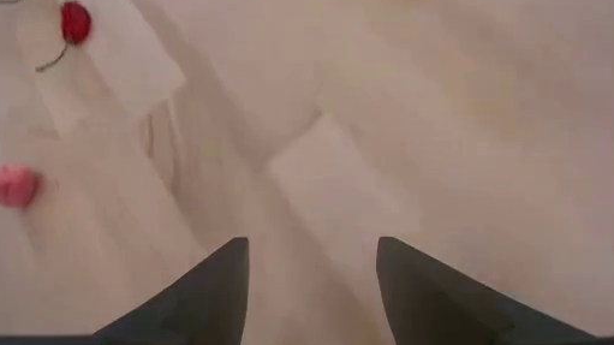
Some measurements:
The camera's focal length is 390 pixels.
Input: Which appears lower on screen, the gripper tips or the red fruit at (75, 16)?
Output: The gripper tips
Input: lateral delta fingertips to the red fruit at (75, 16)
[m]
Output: Left 0.159 m
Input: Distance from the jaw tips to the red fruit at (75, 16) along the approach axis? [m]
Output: About 0.205 m
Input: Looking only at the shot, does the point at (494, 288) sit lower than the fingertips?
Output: Yes
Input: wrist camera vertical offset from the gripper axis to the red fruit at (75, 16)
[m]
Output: Up 0.070 m
